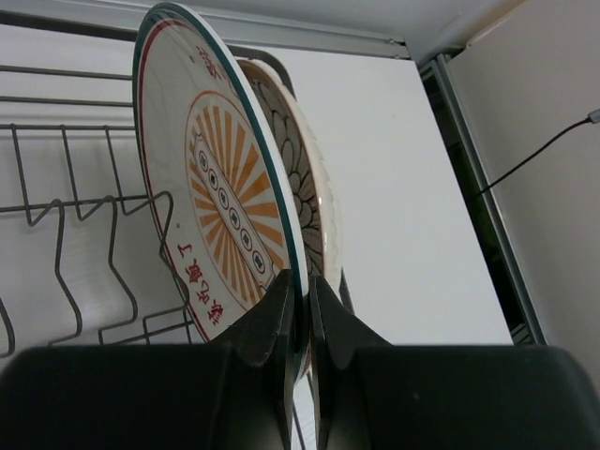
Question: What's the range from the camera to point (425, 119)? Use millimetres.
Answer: Depth: 590 millimetres.

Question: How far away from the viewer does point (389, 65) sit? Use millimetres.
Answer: The camera is 574 millimetres from point (389, 65).

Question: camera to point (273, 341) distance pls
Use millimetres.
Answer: Its depth is about 78 millimetres.

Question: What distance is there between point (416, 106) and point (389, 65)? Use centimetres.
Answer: Roughly 7.7 centimetres in a straight line.

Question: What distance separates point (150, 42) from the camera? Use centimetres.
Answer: Roughly 18.4 centimetres from the viewpoint.

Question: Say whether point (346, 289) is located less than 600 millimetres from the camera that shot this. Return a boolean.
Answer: true

